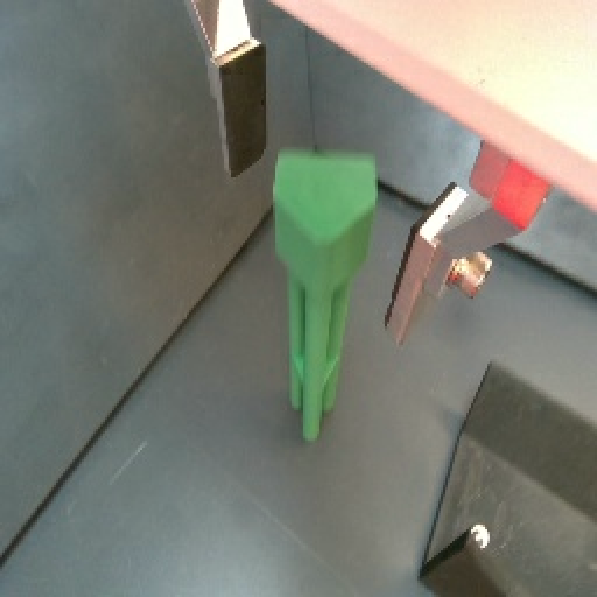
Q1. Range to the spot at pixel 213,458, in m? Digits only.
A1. 0.246

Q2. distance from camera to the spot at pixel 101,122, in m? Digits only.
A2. 0.257

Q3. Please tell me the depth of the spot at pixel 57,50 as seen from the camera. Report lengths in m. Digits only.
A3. 0.242

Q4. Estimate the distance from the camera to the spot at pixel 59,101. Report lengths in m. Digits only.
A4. 0.241

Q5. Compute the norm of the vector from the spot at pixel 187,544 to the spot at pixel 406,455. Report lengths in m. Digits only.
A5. 0.147

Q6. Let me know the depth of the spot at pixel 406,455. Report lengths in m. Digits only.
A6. 0.244

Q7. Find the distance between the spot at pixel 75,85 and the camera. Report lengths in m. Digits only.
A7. 0.248

